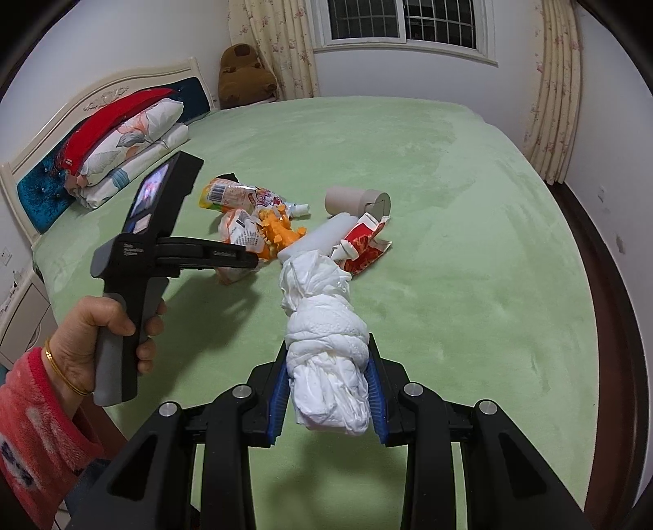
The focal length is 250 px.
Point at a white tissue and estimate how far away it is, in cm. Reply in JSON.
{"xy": [327, 339], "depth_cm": 9.5}
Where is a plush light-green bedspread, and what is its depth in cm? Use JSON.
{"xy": [477, 297], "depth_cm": 22.3}
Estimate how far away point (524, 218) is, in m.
0.302
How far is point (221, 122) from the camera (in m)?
1.177
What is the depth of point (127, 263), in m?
0.128
